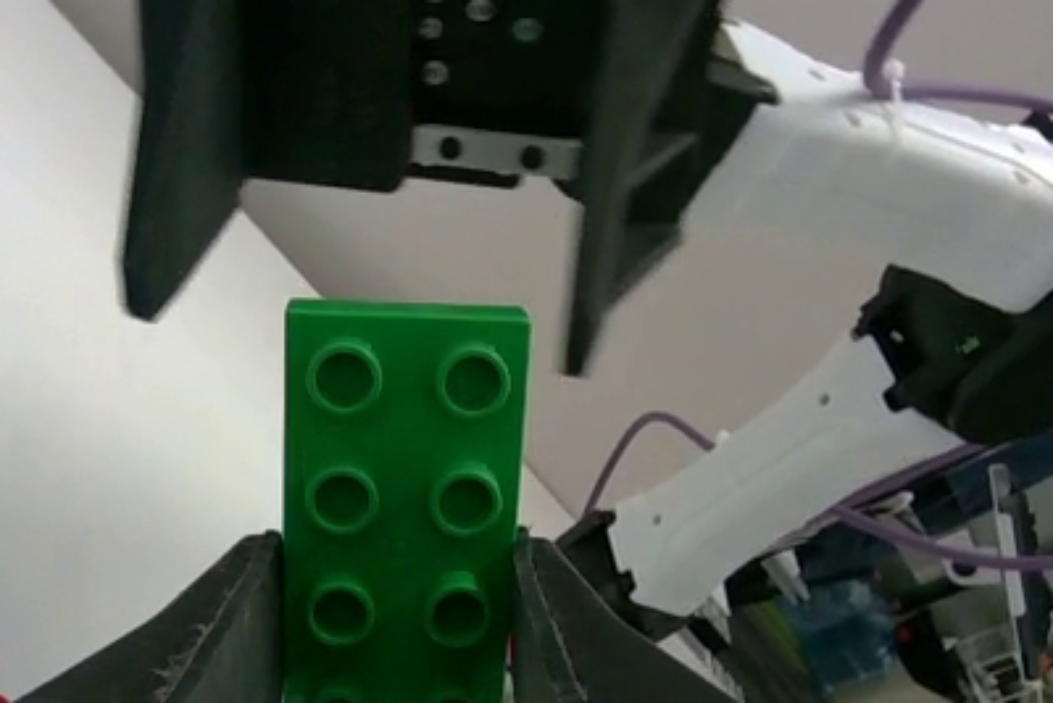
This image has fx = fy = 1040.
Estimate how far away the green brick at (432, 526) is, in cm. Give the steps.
Actual span ~ 3.1 cm
Edge pixels: (286, 522), (515, 529)
Apparent span = sqrt((515 - 286)**2 + (529 - 522)**2) = 229 px
Depth = focal length * actual span / apparent span = 1040 * 3.1 / 229 = 14.1 cm
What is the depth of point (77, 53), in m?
0.682
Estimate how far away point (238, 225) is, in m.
0.755
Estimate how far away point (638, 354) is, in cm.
88.8
